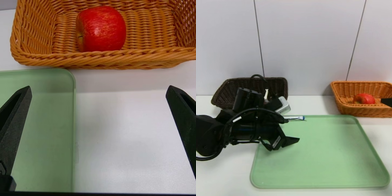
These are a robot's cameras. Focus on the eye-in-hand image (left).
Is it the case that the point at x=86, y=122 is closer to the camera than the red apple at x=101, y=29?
No
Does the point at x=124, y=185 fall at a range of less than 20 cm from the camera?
No
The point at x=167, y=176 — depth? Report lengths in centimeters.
25.7 cm
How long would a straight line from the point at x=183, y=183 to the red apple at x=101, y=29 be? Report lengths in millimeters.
243 mm
